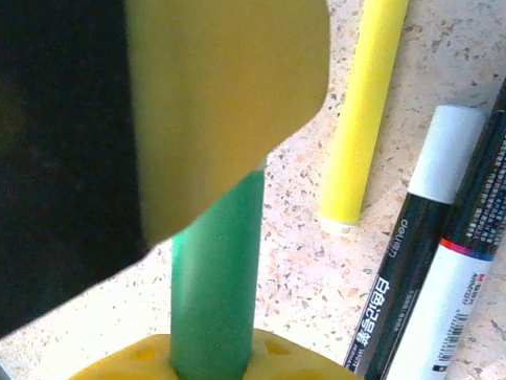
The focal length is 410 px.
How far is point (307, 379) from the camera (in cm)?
6.9
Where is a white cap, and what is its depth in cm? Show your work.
Pixel: (457, 126)
Opposite edges: (430, 199), (463, 107)
Size in the image = √((463 - 430)² + (199 - 107)²) = 98 px
True size ≈ 3.1 cm
Depth = focal length · true size / size in the image = 410 · 3.1 / 98 = 13.0 cm
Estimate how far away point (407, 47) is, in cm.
15.2
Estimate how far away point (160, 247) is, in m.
0.245
